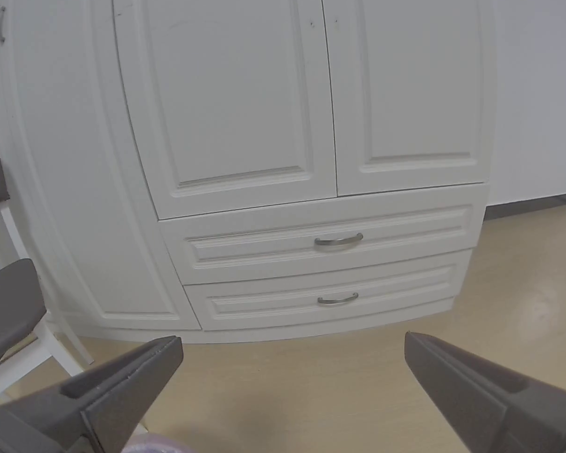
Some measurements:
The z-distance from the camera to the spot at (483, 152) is forty-five centimetres.
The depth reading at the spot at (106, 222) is fifty-one centimetres.
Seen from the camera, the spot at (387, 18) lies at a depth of thirty-four centimetres.
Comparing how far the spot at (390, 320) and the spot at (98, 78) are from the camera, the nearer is the spot at (98, 78).
